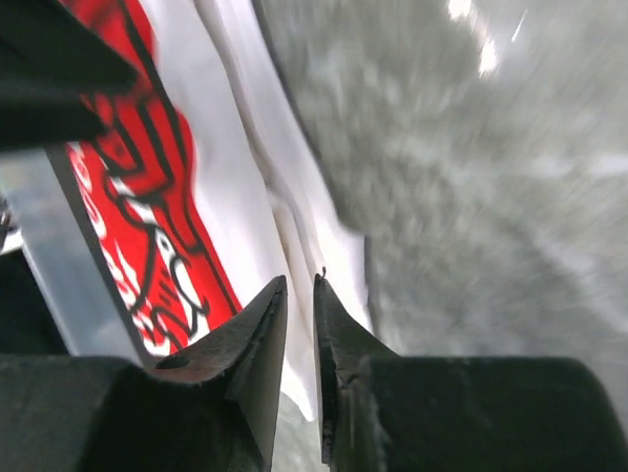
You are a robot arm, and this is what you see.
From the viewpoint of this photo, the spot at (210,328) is 26 cm away.
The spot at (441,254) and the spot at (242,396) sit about 11 cm from each other.
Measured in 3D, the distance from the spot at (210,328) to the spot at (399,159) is 17 cm.
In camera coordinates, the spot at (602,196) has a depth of 12 cm.
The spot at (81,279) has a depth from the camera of 56 cm.
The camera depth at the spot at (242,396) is 7 cm.
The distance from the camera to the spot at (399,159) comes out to 16 cm.
